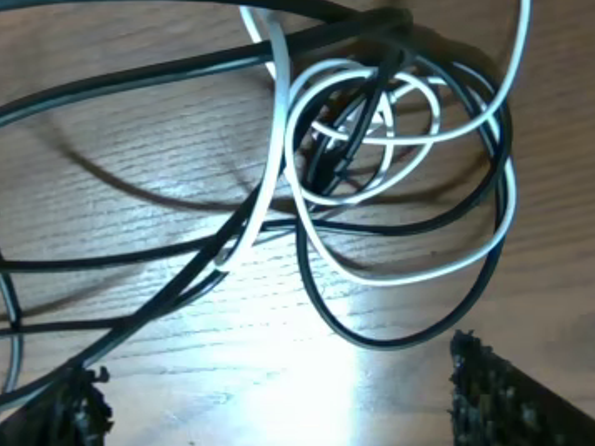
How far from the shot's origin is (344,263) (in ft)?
0.793

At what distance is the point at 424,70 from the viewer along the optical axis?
205 millimetres

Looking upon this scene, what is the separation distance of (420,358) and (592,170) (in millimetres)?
113

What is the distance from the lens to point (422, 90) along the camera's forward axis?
0.675 feet

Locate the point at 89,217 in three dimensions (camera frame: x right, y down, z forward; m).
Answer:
(-0.089, -0.003, 0.226)

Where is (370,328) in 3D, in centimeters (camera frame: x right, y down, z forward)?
(3.4, 5.0, 25.8)

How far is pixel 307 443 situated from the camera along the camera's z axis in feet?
0.950

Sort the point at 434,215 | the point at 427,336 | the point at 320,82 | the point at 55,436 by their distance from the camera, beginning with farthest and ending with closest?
the point at 427,336 → the point at 434,215 → the point at 320,82 → the point at 55,436

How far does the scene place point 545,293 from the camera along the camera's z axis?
25.4 cm

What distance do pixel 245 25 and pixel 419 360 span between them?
17.4 centimetres

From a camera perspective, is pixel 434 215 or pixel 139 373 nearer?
pixel 434 215

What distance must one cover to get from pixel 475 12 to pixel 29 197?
191mm

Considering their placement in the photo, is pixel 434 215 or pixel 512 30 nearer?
pixel 512 30

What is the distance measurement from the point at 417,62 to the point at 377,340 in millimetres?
127

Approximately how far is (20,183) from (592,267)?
251mm

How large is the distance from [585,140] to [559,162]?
0.041 ft

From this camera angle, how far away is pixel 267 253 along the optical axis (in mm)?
238

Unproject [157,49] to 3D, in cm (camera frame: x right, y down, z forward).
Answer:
(-5.3, -6.5, 19.8)

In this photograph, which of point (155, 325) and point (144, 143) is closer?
point (144, 143)

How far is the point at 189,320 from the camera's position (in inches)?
9.90

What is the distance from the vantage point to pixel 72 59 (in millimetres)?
198

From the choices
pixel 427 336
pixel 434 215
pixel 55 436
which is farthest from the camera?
pixel 427 336

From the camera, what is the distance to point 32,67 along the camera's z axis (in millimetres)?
198
